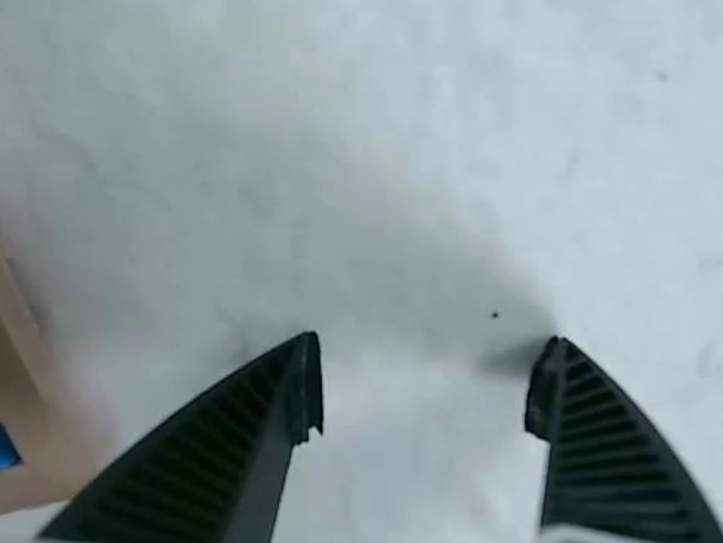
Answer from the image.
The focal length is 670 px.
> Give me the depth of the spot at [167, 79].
That's 0.114 m.
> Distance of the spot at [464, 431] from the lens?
The spot at [464, 431] sits about 0.142 m away.
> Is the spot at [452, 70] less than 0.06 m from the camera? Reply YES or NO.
NO
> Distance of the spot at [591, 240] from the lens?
Estimated at 0.125 m.
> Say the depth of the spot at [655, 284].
About 0.127 m.
